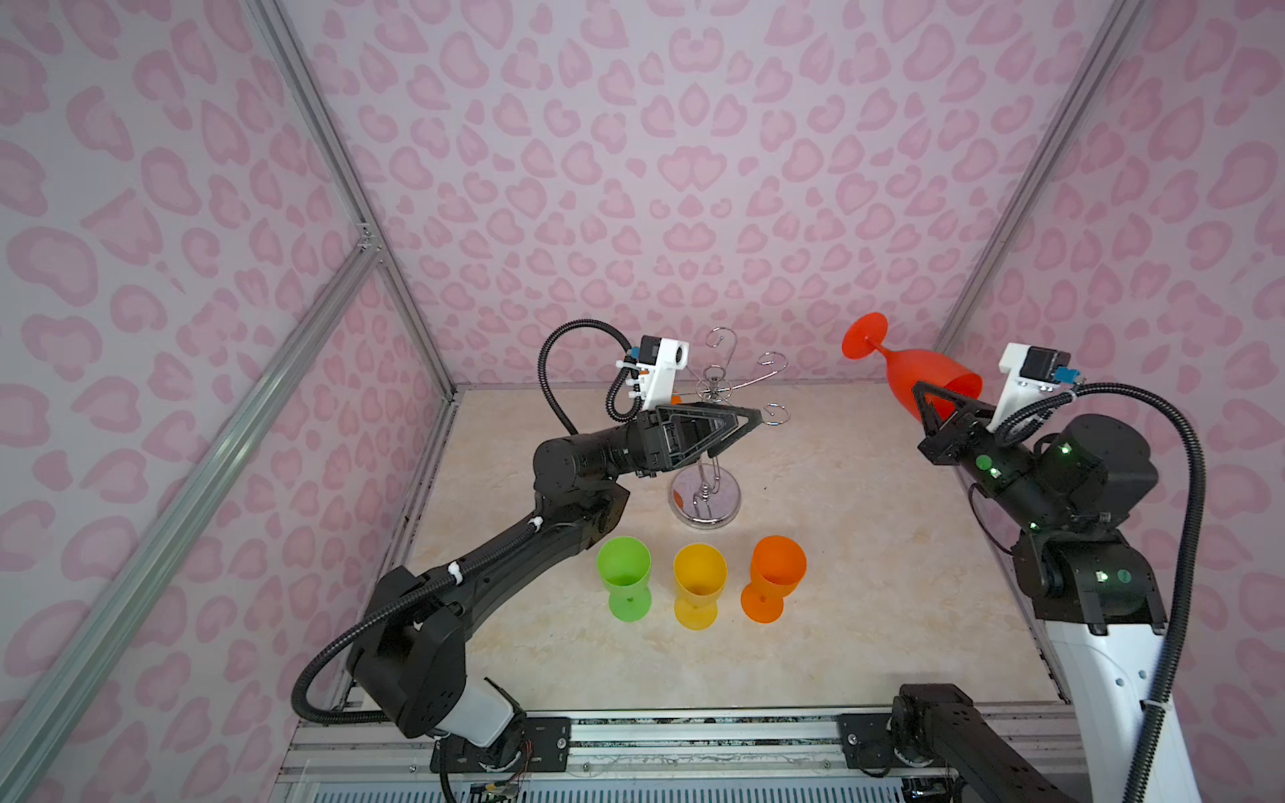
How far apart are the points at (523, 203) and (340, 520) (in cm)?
66.1
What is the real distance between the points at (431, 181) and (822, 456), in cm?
93.5
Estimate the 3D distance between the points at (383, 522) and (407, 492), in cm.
10.0
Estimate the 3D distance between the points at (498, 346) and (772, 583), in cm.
81.5
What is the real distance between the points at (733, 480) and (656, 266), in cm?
46.9
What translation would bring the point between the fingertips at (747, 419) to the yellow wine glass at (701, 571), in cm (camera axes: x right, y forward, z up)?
-2.4, 30.0, -24.3
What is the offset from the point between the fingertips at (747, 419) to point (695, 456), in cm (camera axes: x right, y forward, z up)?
-5.6, -2.4, -3.7
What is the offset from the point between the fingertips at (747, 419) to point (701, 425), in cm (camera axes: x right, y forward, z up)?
-4.2, 6.8, -0.6
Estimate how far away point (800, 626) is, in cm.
86.6
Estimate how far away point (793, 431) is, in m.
1.142
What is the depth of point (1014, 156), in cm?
86.1
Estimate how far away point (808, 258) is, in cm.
101.9
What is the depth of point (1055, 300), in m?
0.872
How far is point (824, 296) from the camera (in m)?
1.085
